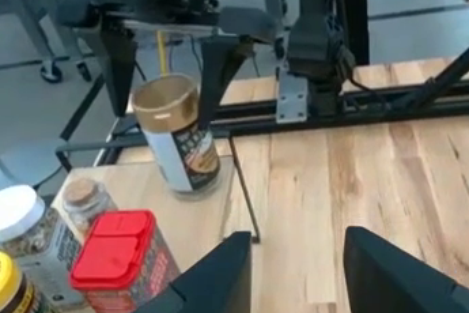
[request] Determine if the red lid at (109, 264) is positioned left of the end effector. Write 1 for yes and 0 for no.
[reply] 1
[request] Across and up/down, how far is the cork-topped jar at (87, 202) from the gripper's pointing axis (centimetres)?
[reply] 16.2 centimetres left and 9.7 centimetres down
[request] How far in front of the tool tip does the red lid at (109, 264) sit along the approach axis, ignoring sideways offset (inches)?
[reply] approximately 6.1 inches
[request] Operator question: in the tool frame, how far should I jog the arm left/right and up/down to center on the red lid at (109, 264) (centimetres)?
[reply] 11.1 centimetres left and 9.9 centimetres down
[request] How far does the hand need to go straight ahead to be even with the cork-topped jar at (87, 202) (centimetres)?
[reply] approximately 25.3 centimetres
